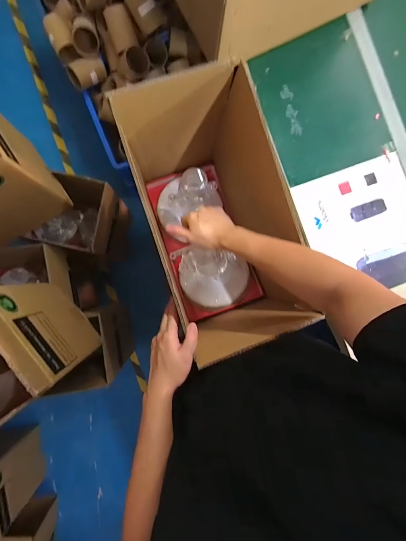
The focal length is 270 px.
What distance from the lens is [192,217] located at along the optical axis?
0.53 metres

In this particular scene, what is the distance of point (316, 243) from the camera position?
2.231 feet

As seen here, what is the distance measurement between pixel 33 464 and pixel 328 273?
1.54 m

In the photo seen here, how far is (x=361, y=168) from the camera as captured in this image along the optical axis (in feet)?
2.27

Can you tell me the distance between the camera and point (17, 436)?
1.13 meters

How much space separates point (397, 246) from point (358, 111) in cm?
36.8

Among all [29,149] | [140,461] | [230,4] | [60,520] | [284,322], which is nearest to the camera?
[140,461]

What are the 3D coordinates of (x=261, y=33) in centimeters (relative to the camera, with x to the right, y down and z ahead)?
(13.0, -52.6, 60.9)

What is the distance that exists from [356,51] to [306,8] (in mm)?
188

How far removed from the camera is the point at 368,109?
712mm

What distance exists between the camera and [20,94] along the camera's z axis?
1.38 meters

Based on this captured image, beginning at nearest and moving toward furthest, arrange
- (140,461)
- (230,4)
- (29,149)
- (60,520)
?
(140,461) < (230,4) < (29,149) < (60,520)

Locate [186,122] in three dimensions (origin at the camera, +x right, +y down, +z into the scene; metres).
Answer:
(-0.036, -0.333, 0.616)

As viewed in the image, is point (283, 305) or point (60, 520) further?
point (60, 520)

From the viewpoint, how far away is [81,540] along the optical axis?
128.2 cm

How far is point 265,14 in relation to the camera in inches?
22.41

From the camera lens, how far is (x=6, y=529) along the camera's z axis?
1016 mm

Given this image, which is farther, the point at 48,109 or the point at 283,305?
the point at 48,109

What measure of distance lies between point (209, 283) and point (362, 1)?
796mm

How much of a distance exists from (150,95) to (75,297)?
2.631 feet

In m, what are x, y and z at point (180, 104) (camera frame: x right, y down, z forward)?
(-0.043, -0.325, 0.538)

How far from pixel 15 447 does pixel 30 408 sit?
0.516 feet

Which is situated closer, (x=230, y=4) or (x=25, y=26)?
(x=230, y=4)
